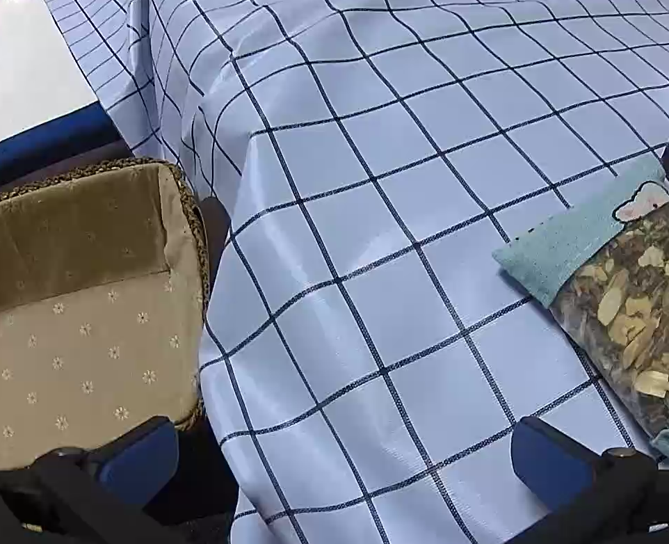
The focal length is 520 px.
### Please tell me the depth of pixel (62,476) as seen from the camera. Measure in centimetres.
roughly 7.1 centimetres

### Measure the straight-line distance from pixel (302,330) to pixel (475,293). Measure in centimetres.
roughly 6.9 centimetres

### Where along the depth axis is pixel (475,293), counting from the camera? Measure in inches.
roughly 7.7 inches

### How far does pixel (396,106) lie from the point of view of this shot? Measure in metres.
roughly 0.247 metres

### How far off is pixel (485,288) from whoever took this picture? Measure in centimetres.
roughly 19.6 centimetres

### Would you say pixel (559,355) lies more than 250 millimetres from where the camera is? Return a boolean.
false

